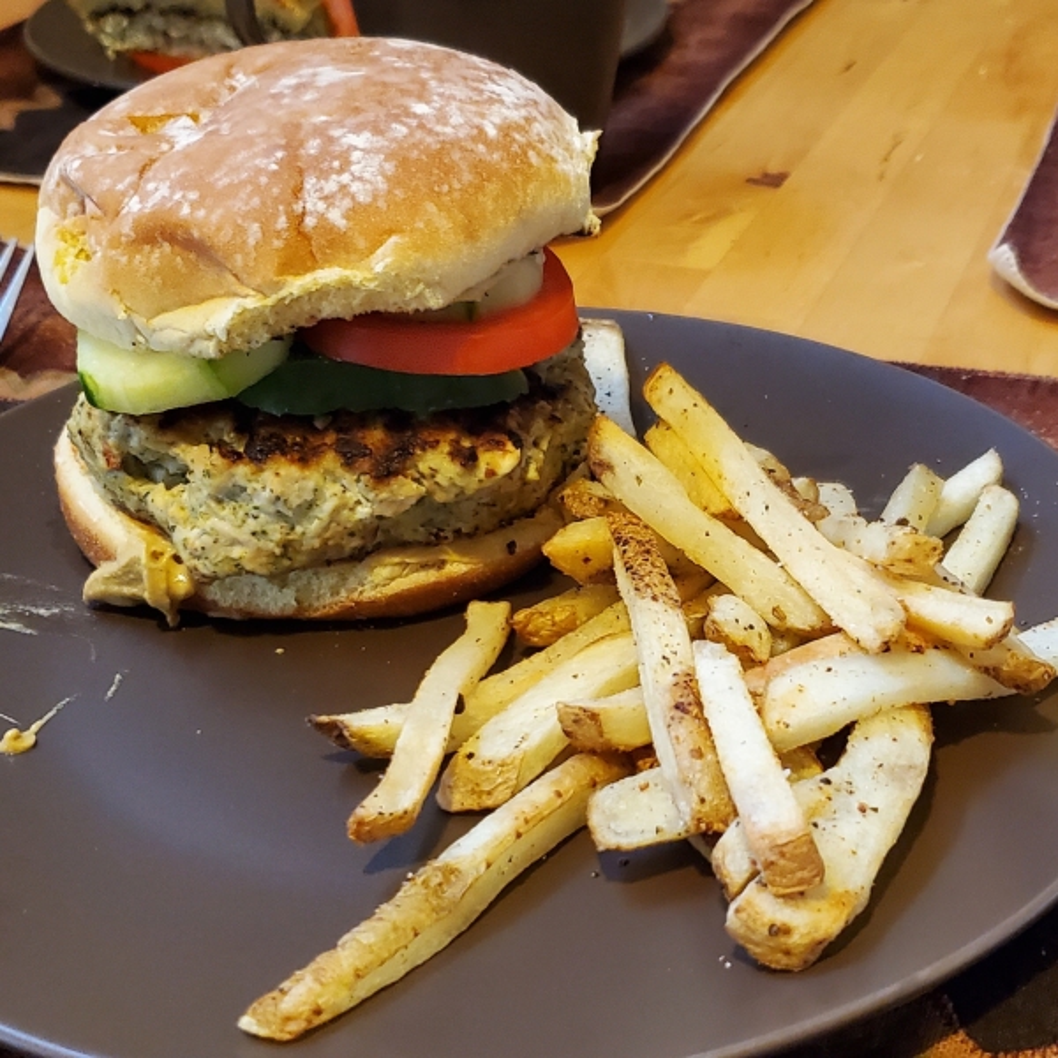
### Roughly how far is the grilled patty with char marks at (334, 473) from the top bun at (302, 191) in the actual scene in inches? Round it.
2 inches

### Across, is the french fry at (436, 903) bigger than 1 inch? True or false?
false

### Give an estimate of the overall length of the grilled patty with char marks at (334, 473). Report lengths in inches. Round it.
4 inches

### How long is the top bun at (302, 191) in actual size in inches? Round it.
4 inches

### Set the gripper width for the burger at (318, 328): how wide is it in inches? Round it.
4 inches

